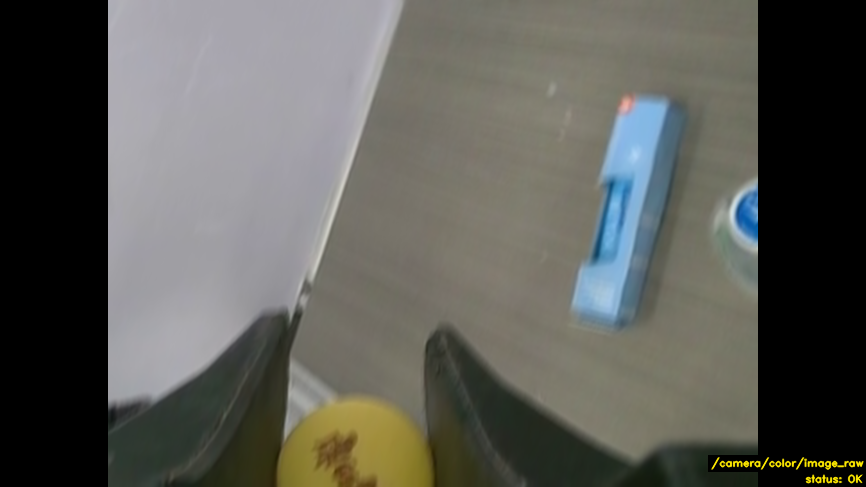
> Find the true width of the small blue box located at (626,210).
roughly 44 millimetres
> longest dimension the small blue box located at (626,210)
roughly 164 millimetres
